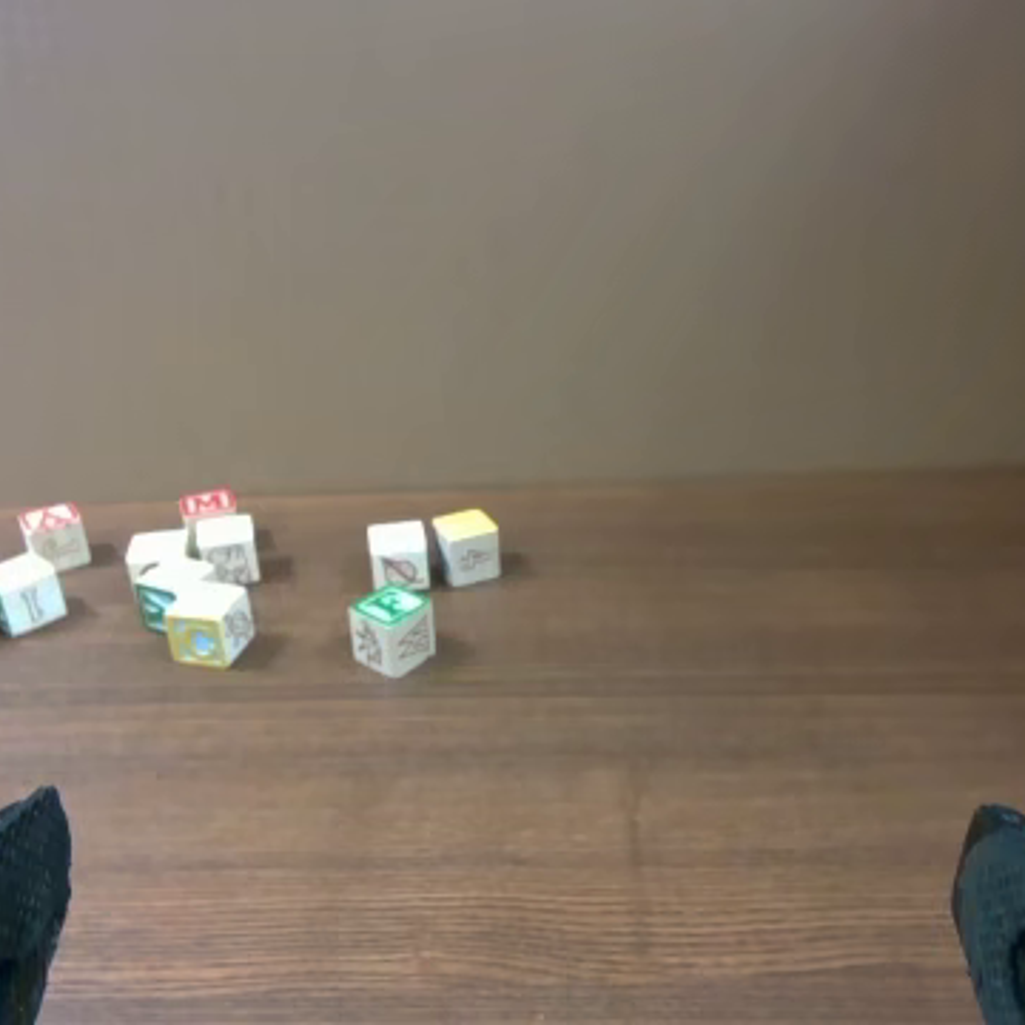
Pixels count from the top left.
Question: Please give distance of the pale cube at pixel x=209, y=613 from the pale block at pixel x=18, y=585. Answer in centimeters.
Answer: ~11.7cm

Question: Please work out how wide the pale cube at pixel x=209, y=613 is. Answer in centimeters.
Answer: ~4.2cm

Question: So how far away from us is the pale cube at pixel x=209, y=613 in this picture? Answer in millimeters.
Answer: ~442mm

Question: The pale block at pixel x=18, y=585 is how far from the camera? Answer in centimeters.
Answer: ~47.7cm

